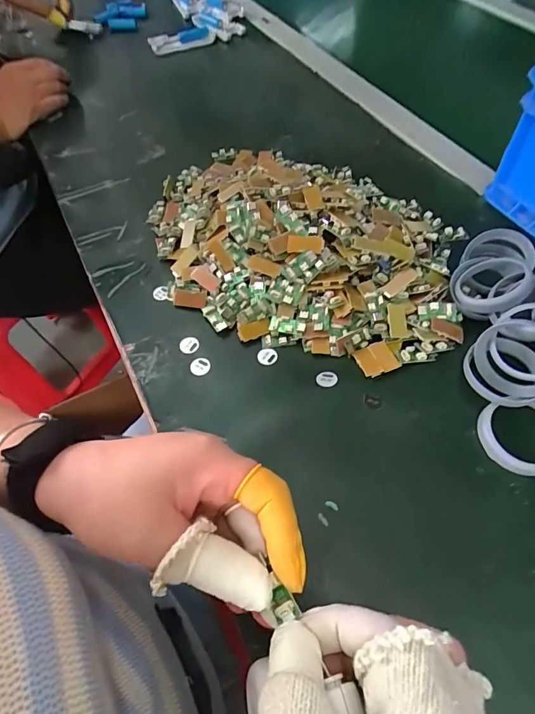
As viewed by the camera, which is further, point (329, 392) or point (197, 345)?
point (197, 345)

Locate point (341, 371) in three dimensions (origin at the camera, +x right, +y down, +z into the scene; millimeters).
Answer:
(60, 12, 334)

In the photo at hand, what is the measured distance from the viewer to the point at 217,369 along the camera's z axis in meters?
0.35

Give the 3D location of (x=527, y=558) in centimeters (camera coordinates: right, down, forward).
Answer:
(16.9, 13.1, 26.5)

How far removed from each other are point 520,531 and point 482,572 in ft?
0.13

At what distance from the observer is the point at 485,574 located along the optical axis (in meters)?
0.26

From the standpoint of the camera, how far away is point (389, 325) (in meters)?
0.35

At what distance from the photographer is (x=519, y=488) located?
28.9cm

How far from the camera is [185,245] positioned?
0.41 m

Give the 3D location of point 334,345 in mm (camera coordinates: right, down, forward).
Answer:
(57, -9, 347)

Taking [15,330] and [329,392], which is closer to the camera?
[329,392]

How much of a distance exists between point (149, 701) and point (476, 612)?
20.1cm

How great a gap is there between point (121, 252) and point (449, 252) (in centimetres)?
33.6

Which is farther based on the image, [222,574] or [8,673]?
[222,574]

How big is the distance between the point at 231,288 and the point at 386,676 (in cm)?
29.7

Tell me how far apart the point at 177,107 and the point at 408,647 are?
2.671 feet

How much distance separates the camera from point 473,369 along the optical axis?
1.080ft

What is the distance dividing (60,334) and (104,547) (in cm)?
127.4

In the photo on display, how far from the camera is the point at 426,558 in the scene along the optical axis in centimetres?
27.2

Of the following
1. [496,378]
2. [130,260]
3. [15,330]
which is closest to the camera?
[496,378]

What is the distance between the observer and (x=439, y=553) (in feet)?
0.90

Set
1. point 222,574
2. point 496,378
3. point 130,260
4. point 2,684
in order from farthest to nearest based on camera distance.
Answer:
point 130,260
point 496,378
point 222,574
point 2,684

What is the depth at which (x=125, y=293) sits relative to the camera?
39.4cm
